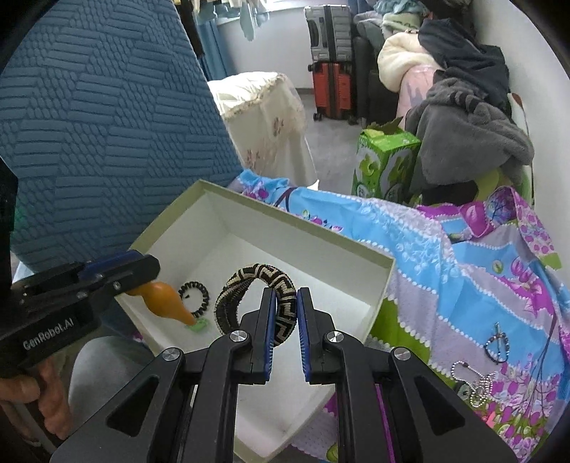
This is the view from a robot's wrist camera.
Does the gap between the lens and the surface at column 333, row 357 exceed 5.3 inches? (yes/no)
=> No
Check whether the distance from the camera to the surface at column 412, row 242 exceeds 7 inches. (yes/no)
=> Yes
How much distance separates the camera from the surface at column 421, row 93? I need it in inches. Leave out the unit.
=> 21.0
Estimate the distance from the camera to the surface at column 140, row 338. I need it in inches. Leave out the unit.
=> 8.9
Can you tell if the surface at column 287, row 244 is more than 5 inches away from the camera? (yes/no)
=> Yes
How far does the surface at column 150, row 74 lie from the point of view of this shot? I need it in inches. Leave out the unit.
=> 6.9
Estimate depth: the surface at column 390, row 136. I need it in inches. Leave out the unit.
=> 21.2
